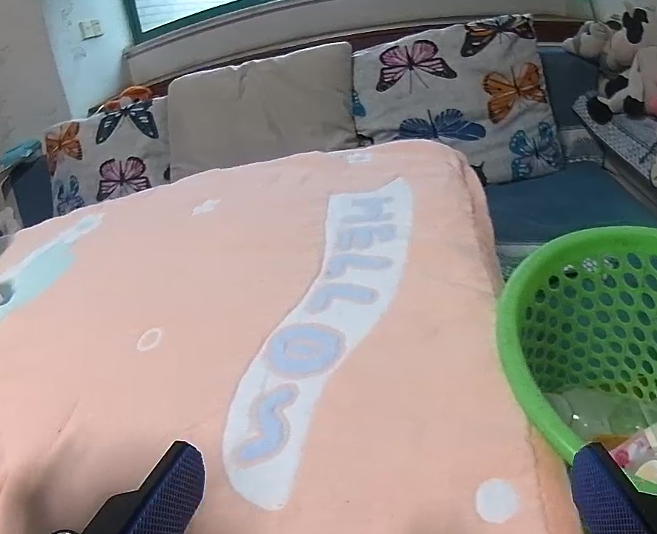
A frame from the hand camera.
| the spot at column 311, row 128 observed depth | 125 cm |
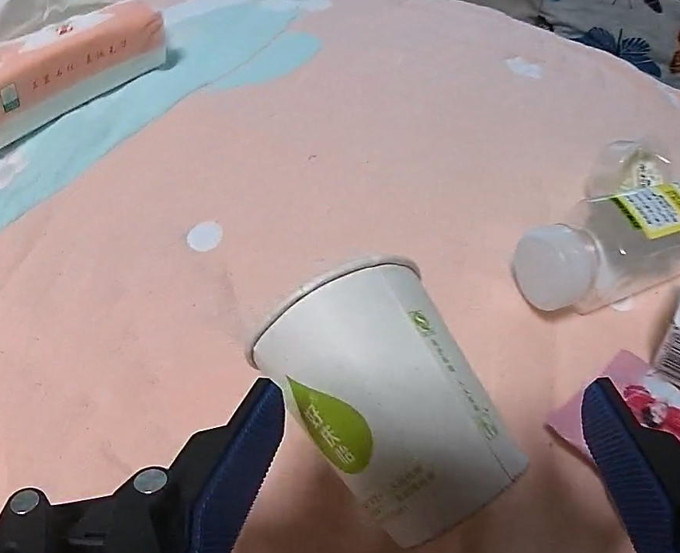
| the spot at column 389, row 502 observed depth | 13 cm |
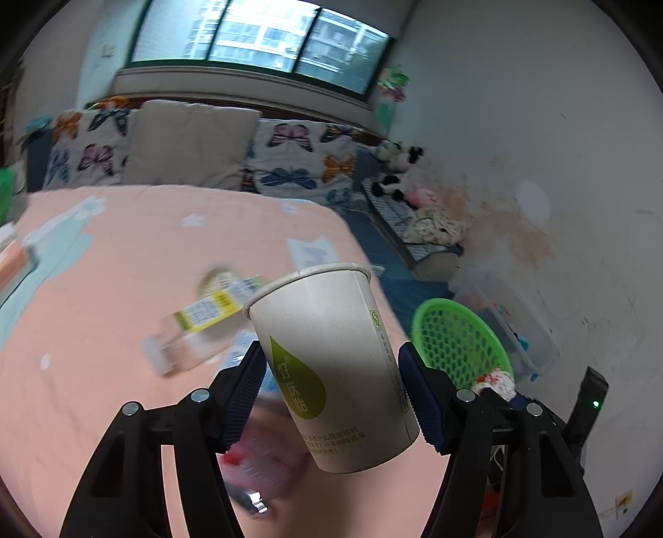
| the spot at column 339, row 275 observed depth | 10 cm |
